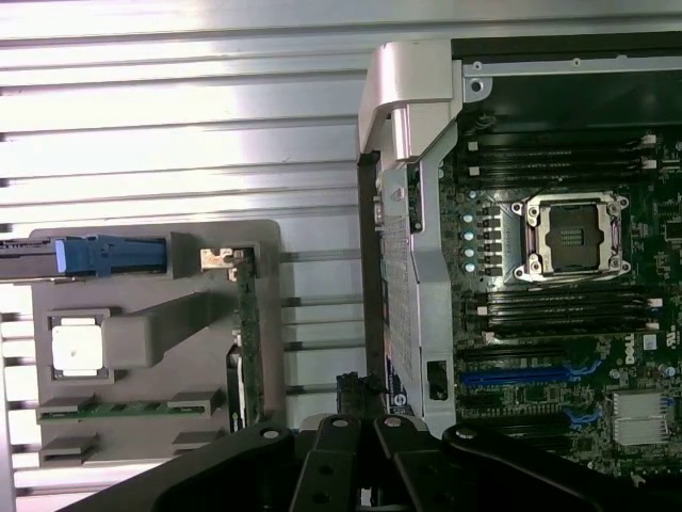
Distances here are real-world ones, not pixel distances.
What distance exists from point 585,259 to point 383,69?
0.26m

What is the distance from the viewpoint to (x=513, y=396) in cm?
36.1

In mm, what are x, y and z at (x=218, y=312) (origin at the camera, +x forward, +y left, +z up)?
(370, 107, -45)

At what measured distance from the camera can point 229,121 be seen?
370 millimetres

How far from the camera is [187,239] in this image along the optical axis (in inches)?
14.06

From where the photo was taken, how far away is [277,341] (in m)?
0.37

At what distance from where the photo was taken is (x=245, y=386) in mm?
296

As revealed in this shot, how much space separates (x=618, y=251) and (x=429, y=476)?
35.3 centimetres

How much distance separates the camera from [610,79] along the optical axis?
0.22 m

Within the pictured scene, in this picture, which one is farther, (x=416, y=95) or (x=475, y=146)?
(x=475, y=146)

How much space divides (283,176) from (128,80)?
0.16m

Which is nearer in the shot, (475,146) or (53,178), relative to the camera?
(475,146)

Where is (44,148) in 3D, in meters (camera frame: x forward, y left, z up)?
(0.371, 0.264, 0.100)

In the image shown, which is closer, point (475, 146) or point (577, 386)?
point (475, 146)

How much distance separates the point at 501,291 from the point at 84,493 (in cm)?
41.6

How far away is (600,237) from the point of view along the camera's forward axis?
35.5cm

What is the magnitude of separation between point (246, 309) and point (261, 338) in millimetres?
73

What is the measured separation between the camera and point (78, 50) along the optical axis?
0.37 m

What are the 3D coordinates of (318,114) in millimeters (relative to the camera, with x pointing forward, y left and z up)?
(370, 19, 129)

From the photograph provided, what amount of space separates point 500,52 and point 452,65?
2.4 centimetres

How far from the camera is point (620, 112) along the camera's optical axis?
0.30 meters

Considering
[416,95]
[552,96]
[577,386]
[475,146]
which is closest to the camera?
[416,95]

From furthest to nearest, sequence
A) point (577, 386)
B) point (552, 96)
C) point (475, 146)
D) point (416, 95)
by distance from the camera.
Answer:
point (577, 386), point (475, 146), point (552, 96), point (416, 95)
